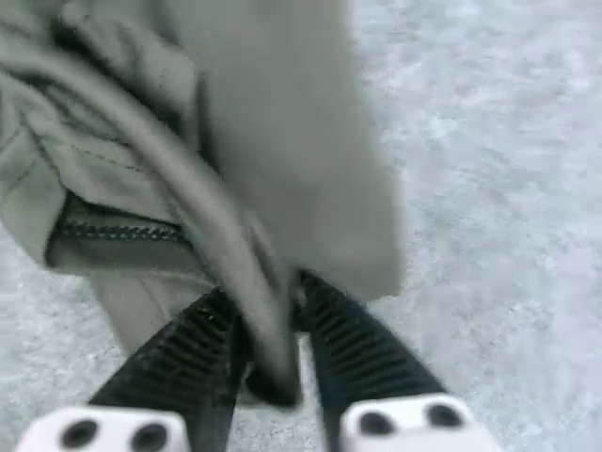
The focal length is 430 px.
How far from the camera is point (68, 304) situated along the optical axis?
0.168 m

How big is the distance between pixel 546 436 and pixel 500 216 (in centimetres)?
17.7

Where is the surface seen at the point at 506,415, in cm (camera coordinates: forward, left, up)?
(26.1, -12.8, -11.9)

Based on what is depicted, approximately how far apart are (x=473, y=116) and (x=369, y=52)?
0.172 feet

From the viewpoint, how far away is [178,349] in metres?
0.095

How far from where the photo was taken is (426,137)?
0.566 feet

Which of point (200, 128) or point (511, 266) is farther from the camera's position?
point (511, 266)

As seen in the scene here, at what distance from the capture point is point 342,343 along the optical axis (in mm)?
100

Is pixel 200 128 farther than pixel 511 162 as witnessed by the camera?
No

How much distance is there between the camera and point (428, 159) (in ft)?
0.580

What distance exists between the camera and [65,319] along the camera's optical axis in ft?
0.561

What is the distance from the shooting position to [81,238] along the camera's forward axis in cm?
14.2

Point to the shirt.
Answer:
(263, 113)

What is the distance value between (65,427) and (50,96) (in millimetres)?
95

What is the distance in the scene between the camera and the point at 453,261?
0.203m

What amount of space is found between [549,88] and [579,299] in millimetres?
123

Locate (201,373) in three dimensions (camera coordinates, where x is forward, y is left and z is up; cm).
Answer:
(9.0, 2.0, -3.2)

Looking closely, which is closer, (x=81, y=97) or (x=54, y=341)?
(x=81, y=97)
